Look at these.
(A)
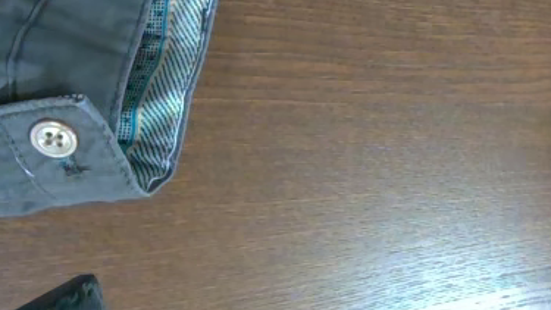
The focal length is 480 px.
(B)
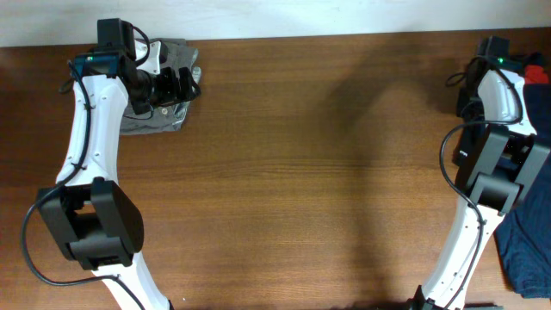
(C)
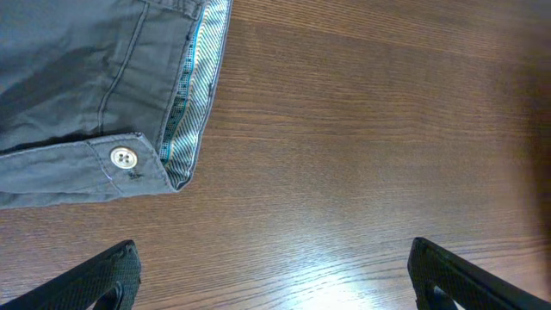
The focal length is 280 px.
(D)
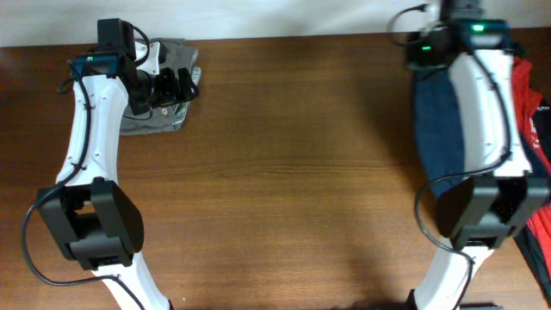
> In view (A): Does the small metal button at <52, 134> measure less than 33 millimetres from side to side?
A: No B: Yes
B
